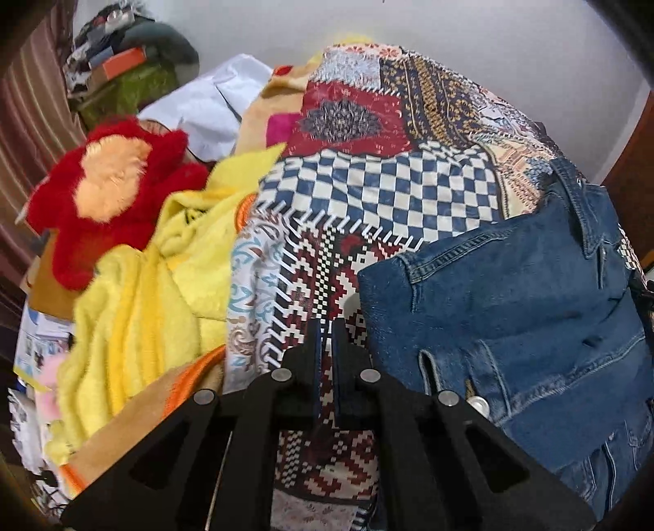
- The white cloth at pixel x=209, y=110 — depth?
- 17.1 inches
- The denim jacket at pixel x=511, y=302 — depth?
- 5.9 inches
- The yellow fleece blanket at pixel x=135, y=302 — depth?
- 5.8 inches
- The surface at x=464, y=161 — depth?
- 8.9 inches
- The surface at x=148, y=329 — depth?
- 5.4 inches
